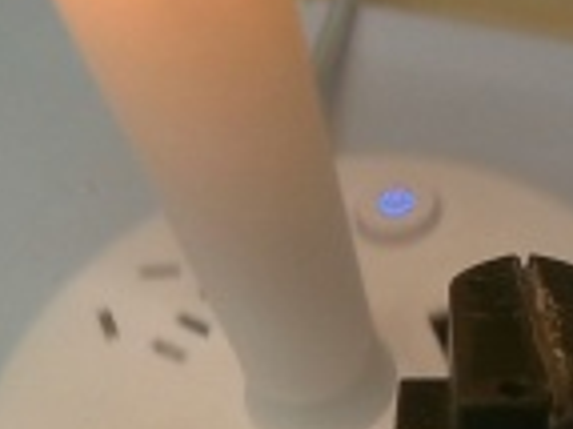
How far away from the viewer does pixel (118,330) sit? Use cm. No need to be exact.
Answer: 16 centimeters
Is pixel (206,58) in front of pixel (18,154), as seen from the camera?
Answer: Yes
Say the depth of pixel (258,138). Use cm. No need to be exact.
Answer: 10 centimeters
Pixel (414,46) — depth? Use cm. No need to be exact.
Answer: 26 centimeters
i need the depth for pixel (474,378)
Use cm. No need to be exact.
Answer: 8 centimeters
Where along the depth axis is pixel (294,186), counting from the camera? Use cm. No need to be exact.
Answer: 10 centimeters
